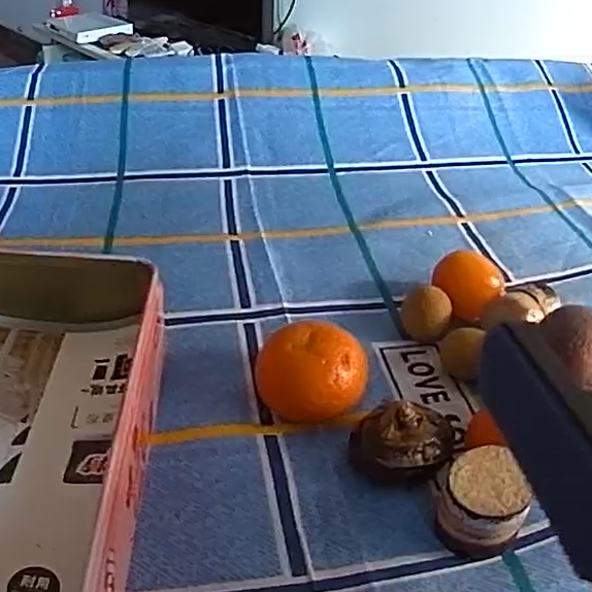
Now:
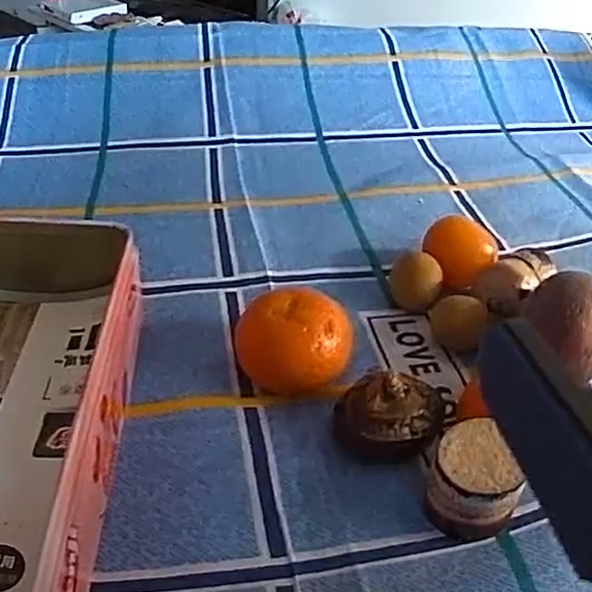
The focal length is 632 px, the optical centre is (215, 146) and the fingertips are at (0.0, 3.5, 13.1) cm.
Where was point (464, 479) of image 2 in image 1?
[474, 502]
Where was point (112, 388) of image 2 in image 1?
[142, 418]
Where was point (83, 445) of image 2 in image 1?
[118, 474]
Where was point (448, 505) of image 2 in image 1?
[458, 527]
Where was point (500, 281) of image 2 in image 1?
[507, 313]
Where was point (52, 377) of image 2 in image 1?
[79, 406]
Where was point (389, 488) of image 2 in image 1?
[402, 510]
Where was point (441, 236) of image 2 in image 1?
[450, 269]
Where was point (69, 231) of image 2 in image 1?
[94, 264]
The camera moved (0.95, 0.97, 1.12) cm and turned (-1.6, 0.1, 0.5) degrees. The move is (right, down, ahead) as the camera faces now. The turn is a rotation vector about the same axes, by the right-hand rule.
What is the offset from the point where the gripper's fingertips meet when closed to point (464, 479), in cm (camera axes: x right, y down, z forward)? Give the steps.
Match in image 1: (474, 502)
Lens distortion: too large to triangulate
Depth: about 16.7 cm
Right of the camera: about 7.8 cm
Down from the camera: about 10.4 cm
Offset = (right, down, depth) - fingertips = (7.8, 10.4, 16.7) - (0.0, 3.5, 13.1) = (7.8, 6.9, 3.6) cm
Between the fingers? no
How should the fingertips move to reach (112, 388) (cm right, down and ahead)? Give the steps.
Match in image 1: (142, 418)
Lens distortion: significant, but it mostly cancels in the depth
Corrected for the turn = (142, 418) rotated by (1.6, -0.1, -0.5) degrees = (144, 398)
Disparity in x = 144 - 112 = 32 px
Pixels from centre = 144 - 215 = -71 px
Depth = (focal length * move right - pixels from centre * move ahead) / disparity = (632 * 0.95 - (-71) * 1.12) / 32 = (600.4 - (-79.52)) / 32 = 679.92 / 32 = 21.2 cm
Right of the camera: about -3.7 cm
Down from the camera: about 8.6 cm
Offset = (right, down, depth) - fingertips = (-3.7, 8.6, 21.2) - (0.0, 3.5, 13.1) = (-3.7, 5.1, 8.1) cm
Between the fingers? no
